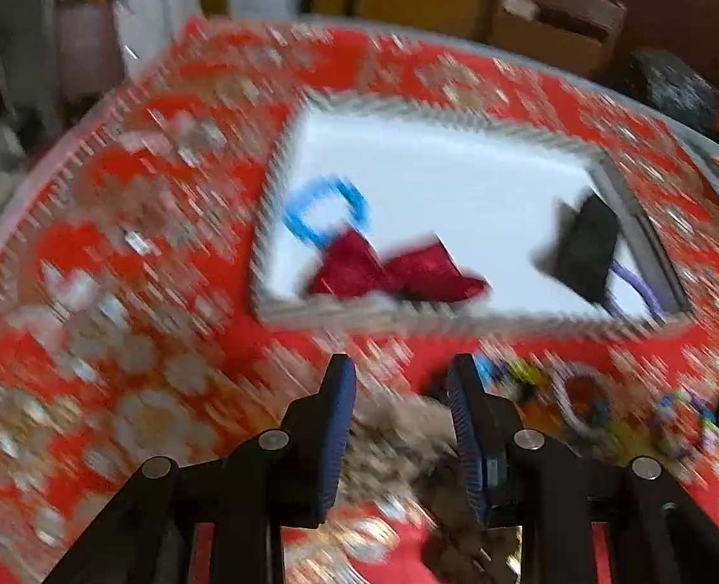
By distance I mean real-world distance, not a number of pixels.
Please compute the straight-line distance between pixel column 623, row 361 and pixel column 527, row 29.

about 92.4 cm

I'd like to know the distance between pixel column 459, row 52 and pixel column 445, row 199.

about 38.6 cm

What's the as-the-crow-flies distance from pixel column 470, row 60 to pixel column 515, row 174?

about 30.2 cm

pixel column 662, row 460 vs pixel column 445, row 199, which is further away

pixel column 445, row 199

How far from the camera would you say pixel column 623, row 361 is?

about 24.5 cm

Tell me how far into the scene pixel column 515, row 174 sits, measured from the camera.

about 35.0 cm

Quick one: depth of pixel column 527, row 29?

about 77.4 cm

Depth of pixel column 470, row 60 from the viewer?

about 52.2 cm

